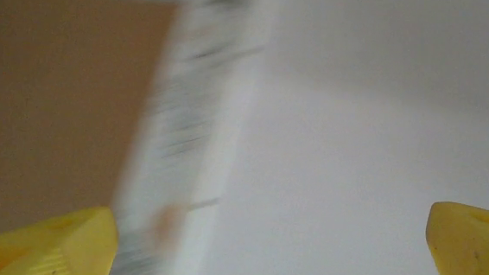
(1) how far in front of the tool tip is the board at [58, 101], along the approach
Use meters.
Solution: 0.211
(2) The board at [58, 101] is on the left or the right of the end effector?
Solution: left
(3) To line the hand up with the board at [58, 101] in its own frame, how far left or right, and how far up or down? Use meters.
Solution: 0.195 to the left, 0.068 down
